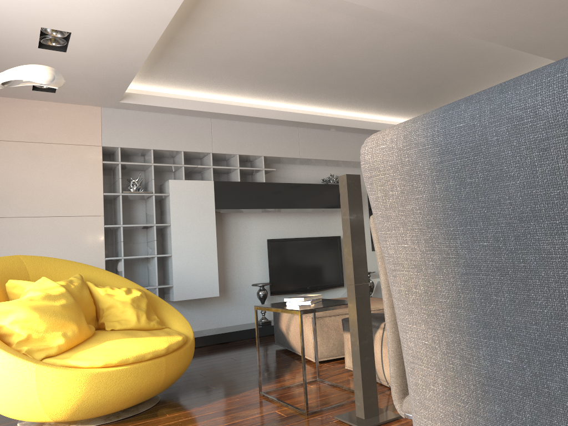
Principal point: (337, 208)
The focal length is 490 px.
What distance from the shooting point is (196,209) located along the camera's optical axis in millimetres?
5321

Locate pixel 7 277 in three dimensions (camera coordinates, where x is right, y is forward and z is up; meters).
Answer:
(-2.09, 3.09, -0.44)

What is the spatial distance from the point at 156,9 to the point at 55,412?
2419 millimetres

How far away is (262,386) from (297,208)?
2.99 metres

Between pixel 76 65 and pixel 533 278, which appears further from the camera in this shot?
pixel 76 65

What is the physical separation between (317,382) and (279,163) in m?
3.61

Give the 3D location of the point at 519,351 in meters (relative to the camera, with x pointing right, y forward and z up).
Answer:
(0.14, 0.38, -0.11)

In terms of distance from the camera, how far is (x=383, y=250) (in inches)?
19.8

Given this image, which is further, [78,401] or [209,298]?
[209,298]

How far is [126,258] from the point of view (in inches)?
191

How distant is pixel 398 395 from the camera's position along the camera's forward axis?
1357 millimetres

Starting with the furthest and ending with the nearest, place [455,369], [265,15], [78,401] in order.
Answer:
[265,15] → [78,401] → [455,369]

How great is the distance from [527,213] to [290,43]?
4.14 metres

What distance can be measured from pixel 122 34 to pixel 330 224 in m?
3.88

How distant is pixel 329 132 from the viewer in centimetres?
644

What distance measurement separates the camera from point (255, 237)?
20.0ft

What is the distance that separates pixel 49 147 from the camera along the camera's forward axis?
4.61m

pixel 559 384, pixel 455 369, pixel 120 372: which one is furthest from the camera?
pixel 120 372

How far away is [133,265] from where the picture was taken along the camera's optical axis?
523 centimetres

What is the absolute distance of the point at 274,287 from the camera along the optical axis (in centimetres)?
600

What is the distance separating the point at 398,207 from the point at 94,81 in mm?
4503

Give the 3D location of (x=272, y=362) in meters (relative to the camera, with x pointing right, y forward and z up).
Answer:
(-0.54, 4.07, -1.29)

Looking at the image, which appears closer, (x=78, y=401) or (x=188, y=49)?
(x=78, y=401)
